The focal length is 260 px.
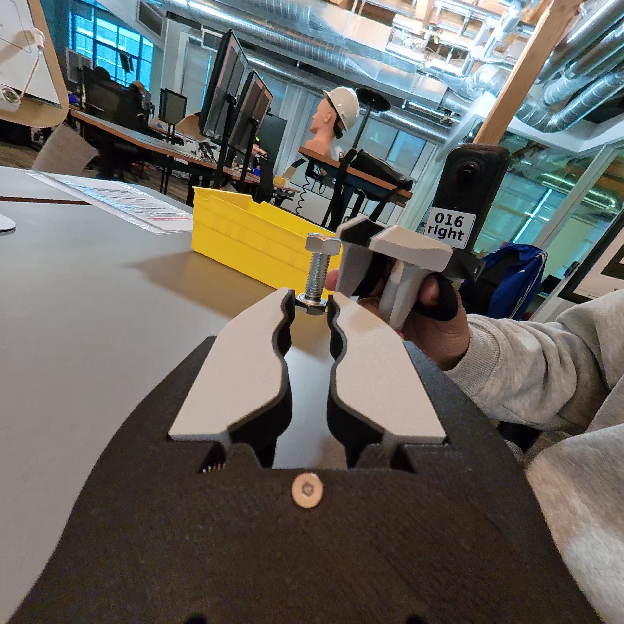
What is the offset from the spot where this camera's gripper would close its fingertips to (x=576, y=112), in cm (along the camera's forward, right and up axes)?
(254.1, 271.3, 203.9)

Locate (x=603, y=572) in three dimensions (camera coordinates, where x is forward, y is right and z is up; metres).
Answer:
(0.163, 0.182, -0.163)

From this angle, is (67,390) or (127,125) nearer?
(67,390)

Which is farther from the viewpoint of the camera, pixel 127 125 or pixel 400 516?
pixel 127 125

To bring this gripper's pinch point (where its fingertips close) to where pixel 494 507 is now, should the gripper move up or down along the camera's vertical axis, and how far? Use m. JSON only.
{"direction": "down", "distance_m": 0.047}

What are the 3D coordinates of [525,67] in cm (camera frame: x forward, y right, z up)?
(210.2, 171.1, 196.4)

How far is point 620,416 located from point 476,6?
4.28 metres

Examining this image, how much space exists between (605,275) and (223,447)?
102.0 cm

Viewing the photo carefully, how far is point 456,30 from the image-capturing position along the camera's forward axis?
10.962ft

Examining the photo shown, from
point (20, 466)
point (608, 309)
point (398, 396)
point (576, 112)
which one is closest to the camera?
point (398, 396)

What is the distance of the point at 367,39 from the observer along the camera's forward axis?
142.37 inches

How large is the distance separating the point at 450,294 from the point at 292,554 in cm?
17.3

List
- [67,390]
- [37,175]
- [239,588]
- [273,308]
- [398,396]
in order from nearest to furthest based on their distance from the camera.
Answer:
[239,588]
[398,396]
[273,308]
[67,390]
[37,175]

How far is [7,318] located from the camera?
0.669 feet

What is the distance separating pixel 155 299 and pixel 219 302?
74mm

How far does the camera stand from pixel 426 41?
340.8 centimetres

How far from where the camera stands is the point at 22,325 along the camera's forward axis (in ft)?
0.67

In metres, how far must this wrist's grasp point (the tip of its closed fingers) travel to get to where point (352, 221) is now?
0.05

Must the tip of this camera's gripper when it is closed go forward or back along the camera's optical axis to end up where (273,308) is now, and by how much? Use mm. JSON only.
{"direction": "back", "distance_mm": 34}

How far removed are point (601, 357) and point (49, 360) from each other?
52.9 centimetres

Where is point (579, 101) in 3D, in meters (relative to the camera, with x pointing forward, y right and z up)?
(2.588, 2.649, 2.081)

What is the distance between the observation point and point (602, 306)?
30.3 cm

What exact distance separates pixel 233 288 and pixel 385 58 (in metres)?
5.07

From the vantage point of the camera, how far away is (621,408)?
244 millimetres

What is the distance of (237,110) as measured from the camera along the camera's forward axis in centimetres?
117.5

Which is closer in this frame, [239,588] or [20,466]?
[239,588]

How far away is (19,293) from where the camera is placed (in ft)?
0.76
